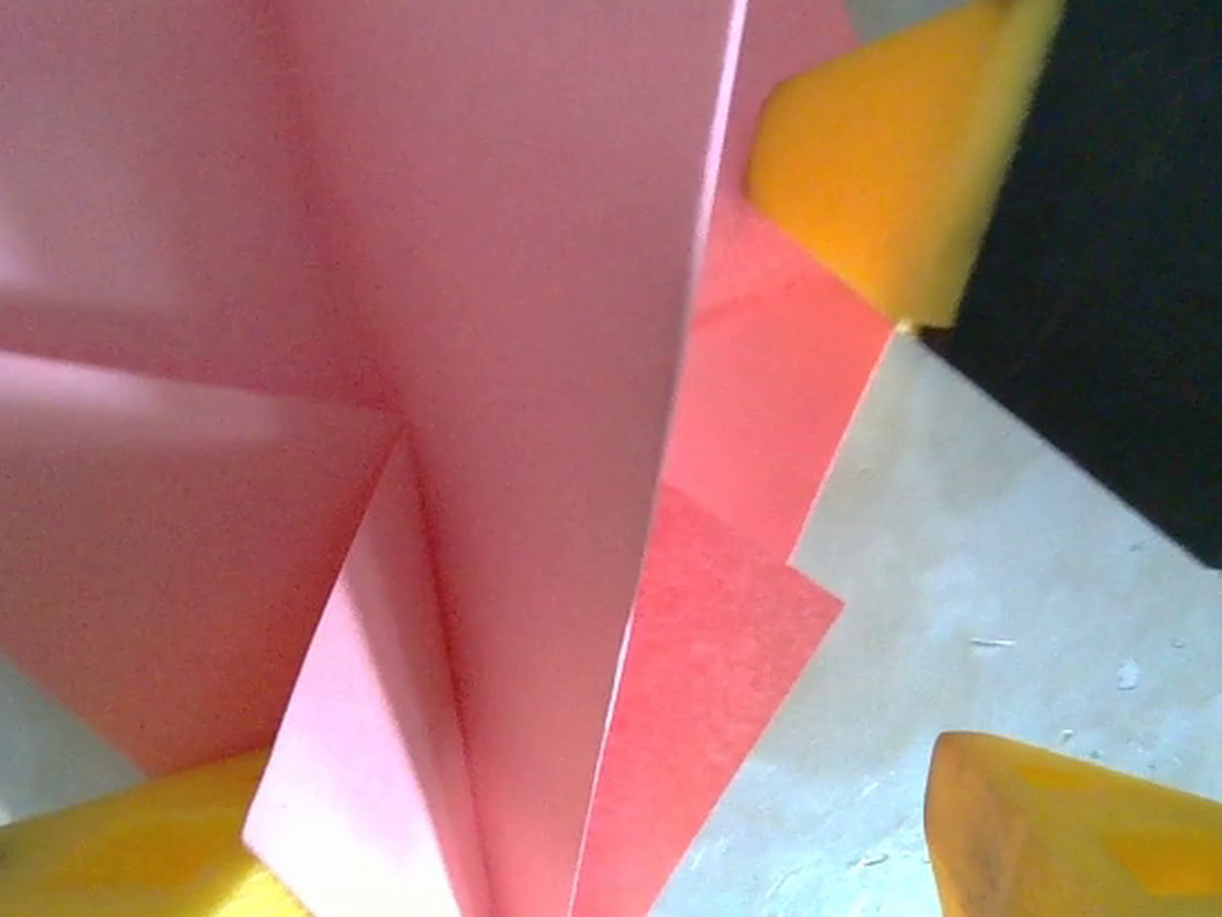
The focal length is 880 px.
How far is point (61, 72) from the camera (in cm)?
8.0
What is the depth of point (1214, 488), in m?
0.077
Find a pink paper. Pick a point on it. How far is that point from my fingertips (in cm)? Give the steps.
Where the fingertips would meet: at (667, 772), depth ≈ 9.4 cm
Pink paper: at (156, 524), depth ≈ 9.1 cm
Forward = object depth − fingertip depth = 9.1 − 9.4 = -0.3 cm
Right of the fingertips ≈ -5.4 cm
Down from the fingertips ≈ -2.7 cm
Straight-line distance = √(forward² + right² + down²) = √((-0.3)² + (-5.4)² + (-2.7)²) = 6.0 cm
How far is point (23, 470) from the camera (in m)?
0.085
